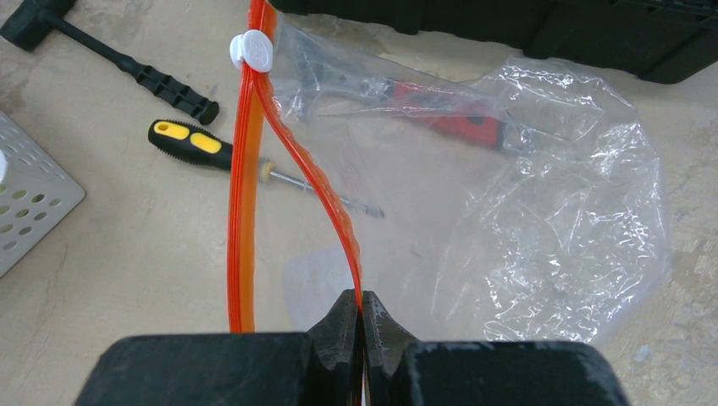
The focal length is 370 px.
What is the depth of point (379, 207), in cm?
30.4
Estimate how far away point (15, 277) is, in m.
0.29
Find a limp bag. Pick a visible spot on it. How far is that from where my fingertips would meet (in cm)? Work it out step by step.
Where the fingertips would meet: pixel (359, 298), depth ≈ 14.6 cm
Limp bag: pixel (494, 171), depth ≈ 31.1 cm
Ahead = object depth - fingertip depth = 31.1 - 14.6 = 16.5 cm
Right of the fingertips ≈ 11.2 cm
Down from the fingertips ≈ -6.7 cm
Straight-line distance = sqrt(ahead^2 + right^2 + down^2) = sqrt(16.5^2 + 11.2^2 + (-6.7)^2) = 21.0 cm
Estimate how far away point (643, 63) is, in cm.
30.8
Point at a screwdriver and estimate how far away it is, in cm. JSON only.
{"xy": [188, 143], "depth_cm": 28.6}
